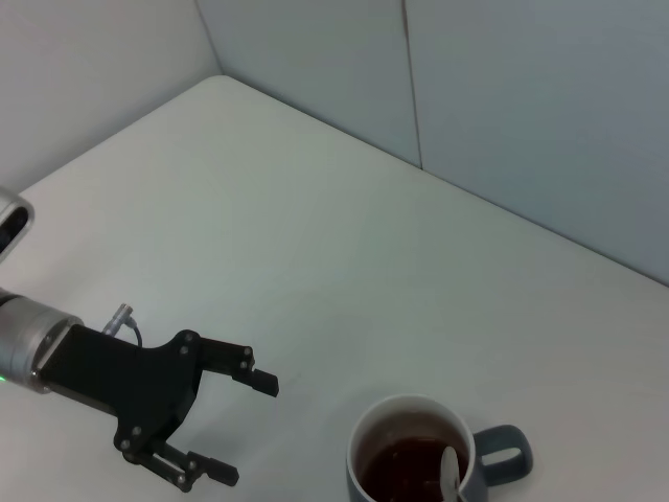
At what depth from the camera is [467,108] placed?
562 millimetres

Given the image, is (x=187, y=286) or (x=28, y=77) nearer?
(x=187, y=286)

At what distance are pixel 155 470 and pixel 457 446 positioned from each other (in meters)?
0.192

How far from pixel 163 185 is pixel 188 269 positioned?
0.496 feet

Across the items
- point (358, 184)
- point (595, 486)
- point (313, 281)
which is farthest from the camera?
point (358, 184)

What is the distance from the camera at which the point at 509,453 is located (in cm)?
46.2

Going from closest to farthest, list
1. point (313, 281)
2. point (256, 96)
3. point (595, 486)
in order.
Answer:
point (595, 486) < point (313, 281) < point (256, 96)

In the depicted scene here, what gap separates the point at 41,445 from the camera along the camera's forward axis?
54.2cm

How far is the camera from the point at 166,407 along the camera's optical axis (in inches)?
16.08

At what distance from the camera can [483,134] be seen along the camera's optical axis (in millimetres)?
571

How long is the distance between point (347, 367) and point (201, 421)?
13.0 cm

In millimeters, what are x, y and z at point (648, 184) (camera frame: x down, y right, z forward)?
(-51, 230, 478)

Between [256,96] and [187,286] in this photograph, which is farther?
[256,96]

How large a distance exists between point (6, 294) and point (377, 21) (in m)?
0.377

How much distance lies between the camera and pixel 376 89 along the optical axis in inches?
25.33

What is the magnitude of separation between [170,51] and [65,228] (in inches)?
11.34

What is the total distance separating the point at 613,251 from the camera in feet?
1.839

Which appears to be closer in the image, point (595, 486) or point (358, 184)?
point (595, 486)

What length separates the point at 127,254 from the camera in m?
0.686

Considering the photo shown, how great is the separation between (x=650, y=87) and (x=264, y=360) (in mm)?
368

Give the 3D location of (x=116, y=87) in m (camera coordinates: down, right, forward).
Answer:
(-0.216, -0.293, 0.833)

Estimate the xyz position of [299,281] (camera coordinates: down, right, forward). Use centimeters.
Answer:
(2.9, -4.1, 61.7)

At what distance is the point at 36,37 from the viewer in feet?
2.411
